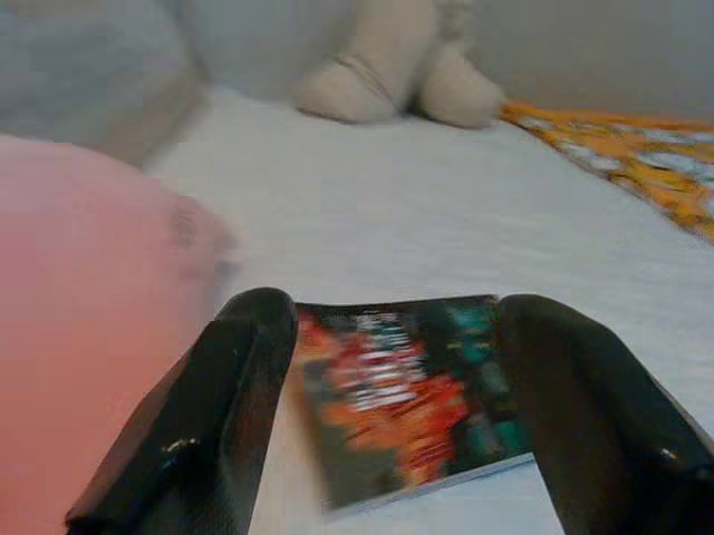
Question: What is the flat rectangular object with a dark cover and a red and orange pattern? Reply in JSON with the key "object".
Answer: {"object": "book"}

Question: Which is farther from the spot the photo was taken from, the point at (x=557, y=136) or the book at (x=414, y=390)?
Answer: the point at (x=557, y=136)

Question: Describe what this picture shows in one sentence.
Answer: Two black gripper fingers are in front of a dark book with a red and orange design on a white surface, with something pink on the left, and beige stuffed shapes and an orange patterned cloth in the background.

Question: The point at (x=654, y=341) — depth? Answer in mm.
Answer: approx. 410 millimeters

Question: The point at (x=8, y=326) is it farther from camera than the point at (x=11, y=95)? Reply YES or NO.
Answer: NO

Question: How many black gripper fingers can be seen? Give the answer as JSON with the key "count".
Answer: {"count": 2}

